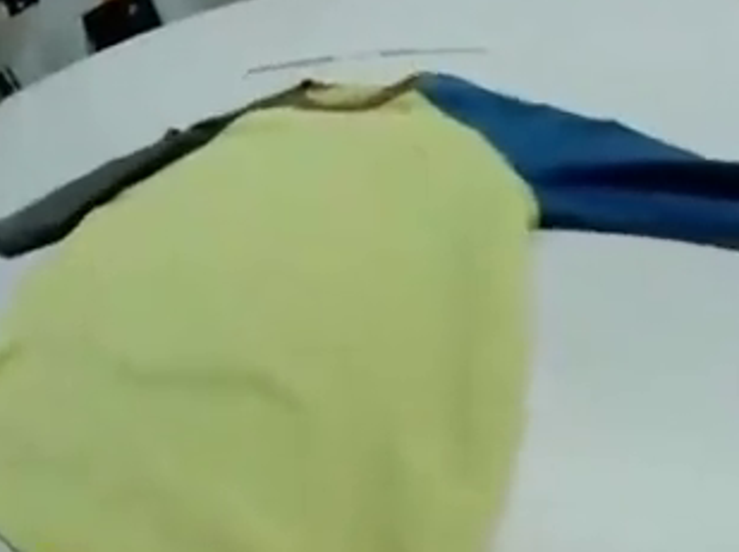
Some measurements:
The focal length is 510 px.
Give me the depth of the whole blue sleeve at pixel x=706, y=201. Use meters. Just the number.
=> 0.242
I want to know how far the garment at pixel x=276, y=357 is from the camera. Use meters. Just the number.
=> 0.221
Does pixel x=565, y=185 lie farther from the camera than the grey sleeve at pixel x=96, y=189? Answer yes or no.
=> no
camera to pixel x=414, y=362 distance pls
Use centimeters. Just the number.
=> 20.2
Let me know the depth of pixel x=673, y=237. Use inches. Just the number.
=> 9.1
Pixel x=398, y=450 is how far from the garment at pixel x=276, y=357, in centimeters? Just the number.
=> 7.5
